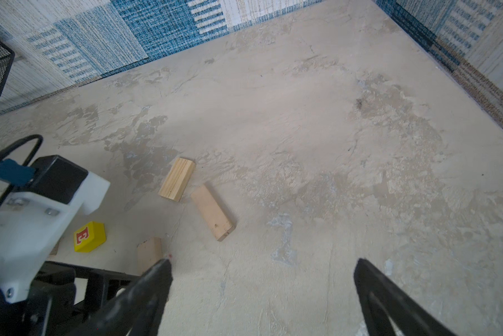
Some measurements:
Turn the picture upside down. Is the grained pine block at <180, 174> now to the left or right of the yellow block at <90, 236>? left
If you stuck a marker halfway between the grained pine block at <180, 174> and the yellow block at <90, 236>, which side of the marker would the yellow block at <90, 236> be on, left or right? left
